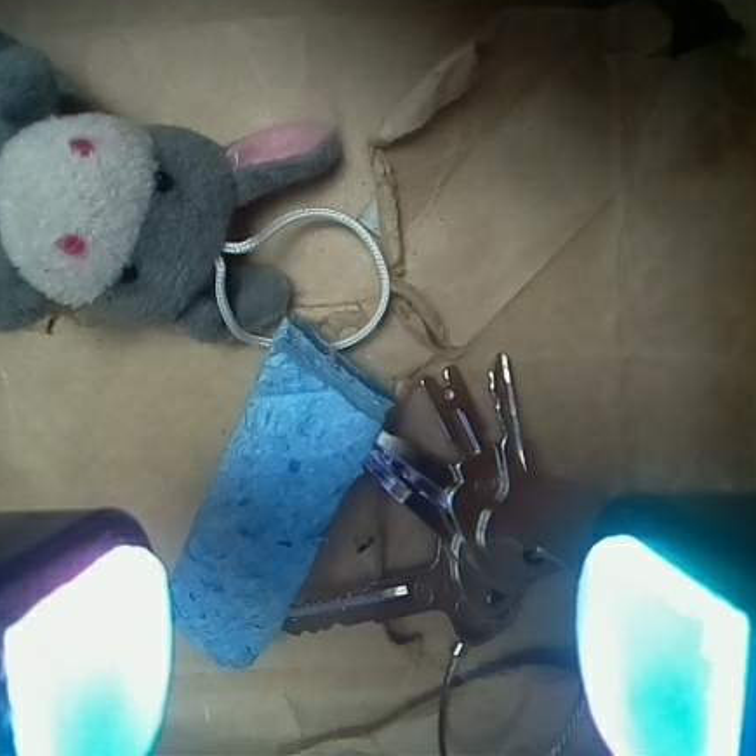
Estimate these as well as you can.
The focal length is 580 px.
> Grasp planning: width of the light blue sponge in centimetres? Return JSON.
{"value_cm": 2.5}
> The light blue sponge: how long in centimetres? Return JSON.
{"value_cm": 6.9}
> How far would I have to move to get from the grey plush bunny at (96, 212) to the light blue sponge at (311, 421) in a straight line in centimetres? Return JSON.
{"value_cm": 5.4}
> Depth comparison between the grey plush bunny and the light blue sponge: which is farther? Return JSON.
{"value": "light blue sponge"}
